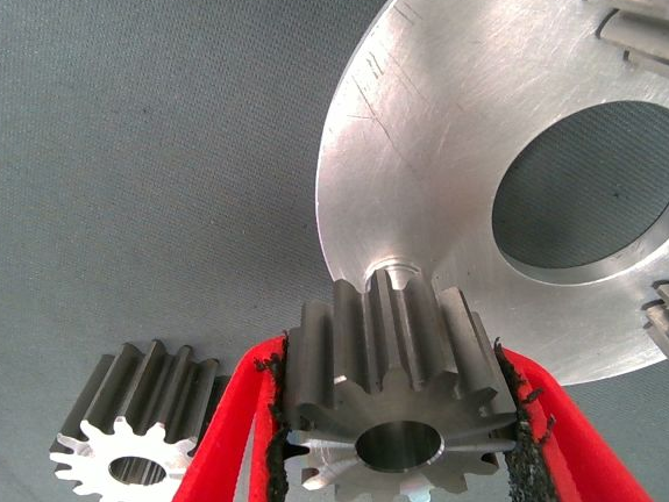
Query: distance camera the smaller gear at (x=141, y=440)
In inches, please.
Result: about 5.1 in
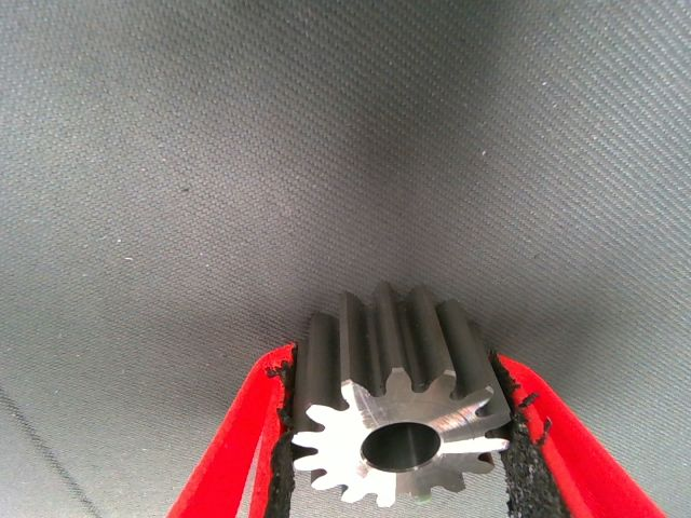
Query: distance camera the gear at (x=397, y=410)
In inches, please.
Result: about 2.9 in
